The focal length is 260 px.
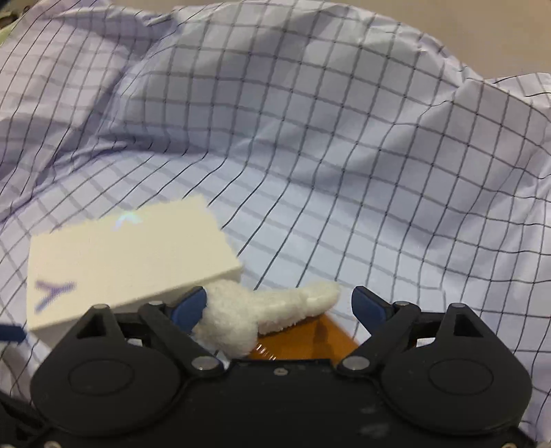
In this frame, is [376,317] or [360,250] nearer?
[376,317]

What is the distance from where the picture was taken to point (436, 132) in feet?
0.808

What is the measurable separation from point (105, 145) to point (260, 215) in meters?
0.268

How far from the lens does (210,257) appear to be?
0.185m

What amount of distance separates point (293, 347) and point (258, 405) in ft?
0.529

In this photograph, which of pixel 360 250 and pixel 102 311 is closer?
pixel 102 311

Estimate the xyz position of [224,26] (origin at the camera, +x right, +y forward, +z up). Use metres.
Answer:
(-0.070, 0.230, 0.241)

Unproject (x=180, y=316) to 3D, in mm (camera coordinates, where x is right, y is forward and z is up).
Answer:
(-42, 95, -36)

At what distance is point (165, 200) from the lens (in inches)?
11.34

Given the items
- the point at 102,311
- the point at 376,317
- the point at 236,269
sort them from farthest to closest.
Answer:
the point at 236,269 → the point at 376,317 → the point at 102,311

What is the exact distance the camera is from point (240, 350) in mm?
154

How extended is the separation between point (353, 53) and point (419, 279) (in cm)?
28.3

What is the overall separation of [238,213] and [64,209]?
0.747 ft

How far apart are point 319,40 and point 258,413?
327mm

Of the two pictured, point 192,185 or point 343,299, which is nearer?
point 343,299

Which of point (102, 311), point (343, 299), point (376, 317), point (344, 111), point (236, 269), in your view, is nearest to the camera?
point (102, 311)

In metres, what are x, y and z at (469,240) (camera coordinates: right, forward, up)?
(0.241, 0.269, -0.015)

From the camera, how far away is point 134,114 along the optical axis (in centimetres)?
28.6

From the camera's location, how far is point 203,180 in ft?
1.068

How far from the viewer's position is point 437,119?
238 millimetres

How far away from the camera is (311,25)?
0.750ft

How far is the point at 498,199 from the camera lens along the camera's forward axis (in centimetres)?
24.3

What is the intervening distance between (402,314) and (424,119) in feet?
0.847
